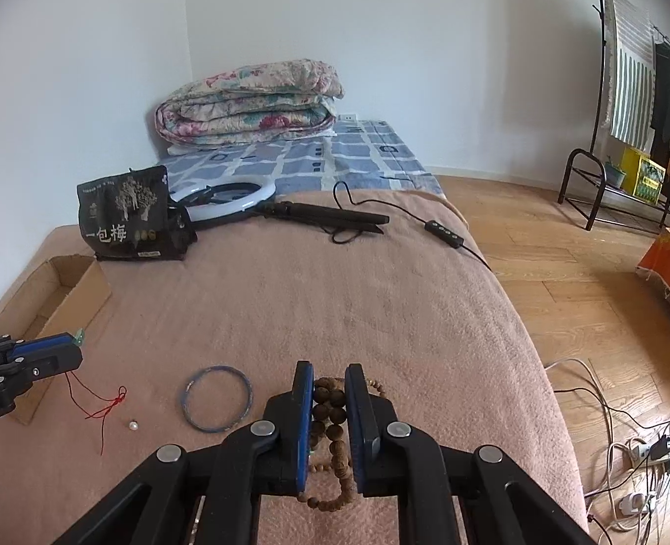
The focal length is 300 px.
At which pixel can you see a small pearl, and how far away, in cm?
[133, 425], 21.5 cm

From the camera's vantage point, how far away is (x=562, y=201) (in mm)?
1446

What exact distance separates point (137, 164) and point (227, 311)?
3.296ft

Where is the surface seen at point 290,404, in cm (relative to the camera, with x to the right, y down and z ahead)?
(-1.4, 4.1, 8.9)

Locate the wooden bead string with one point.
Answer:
(334,434)

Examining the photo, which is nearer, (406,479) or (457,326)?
(406,479)

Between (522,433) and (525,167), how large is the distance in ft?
6.267

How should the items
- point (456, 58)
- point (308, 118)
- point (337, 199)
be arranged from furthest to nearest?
1. point (456, 58)
2. point (308, 118)
3. point (337, 199)

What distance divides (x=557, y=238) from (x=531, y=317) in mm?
654

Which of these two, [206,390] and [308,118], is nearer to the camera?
[206,390]

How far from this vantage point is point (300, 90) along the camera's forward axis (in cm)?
96.2

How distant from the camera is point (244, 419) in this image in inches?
9.27

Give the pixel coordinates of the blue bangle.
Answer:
(219, 398)

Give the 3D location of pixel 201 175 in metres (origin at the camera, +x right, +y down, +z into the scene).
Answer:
(-0.389, -0.289, 0.803)

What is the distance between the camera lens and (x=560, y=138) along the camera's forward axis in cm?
141.1

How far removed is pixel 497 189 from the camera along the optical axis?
155.4 cm

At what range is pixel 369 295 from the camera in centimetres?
36.1

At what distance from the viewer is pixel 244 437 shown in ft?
0.226

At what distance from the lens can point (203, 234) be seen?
0.499 metres

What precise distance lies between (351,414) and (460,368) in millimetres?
229
